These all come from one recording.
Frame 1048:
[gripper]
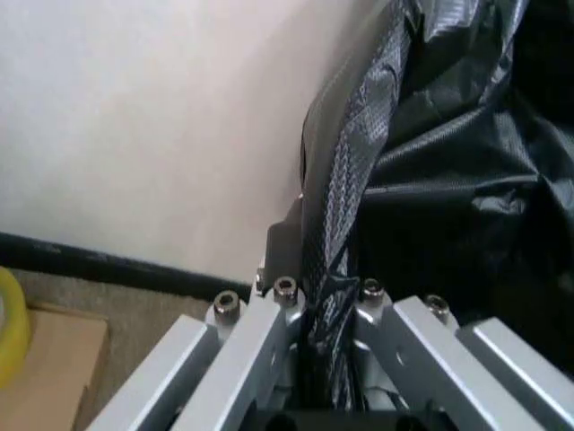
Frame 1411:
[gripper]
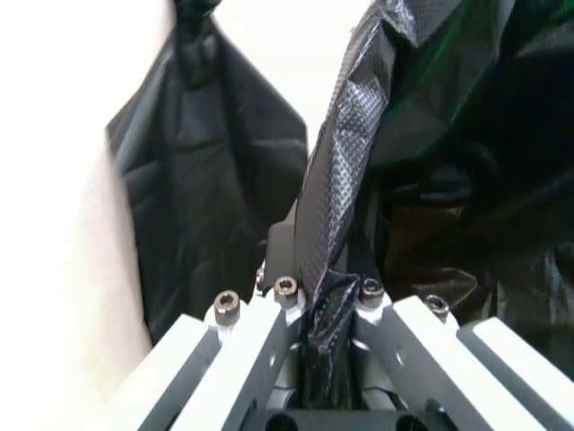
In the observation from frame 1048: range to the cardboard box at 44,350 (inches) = 14
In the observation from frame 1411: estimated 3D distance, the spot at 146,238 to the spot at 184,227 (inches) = 3
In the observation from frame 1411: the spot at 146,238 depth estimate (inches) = 12
